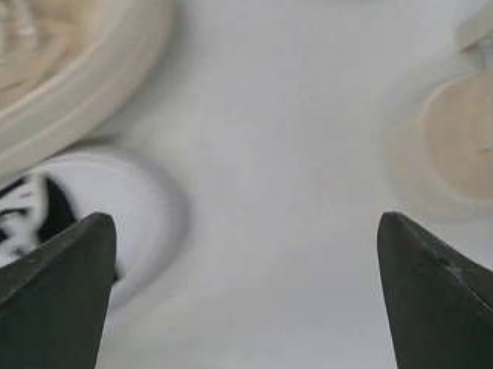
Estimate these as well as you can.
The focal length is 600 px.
[request] In a left-right mirrored copy of this photo, which side shows the chrome bar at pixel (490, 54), left or right?
[a] left
[b] right
[reply] [a]
[request] From the camera's view, which side of the chrome bar, right or left, is nearer to the gripper?
[a] left
[b] right
[reply] [a]
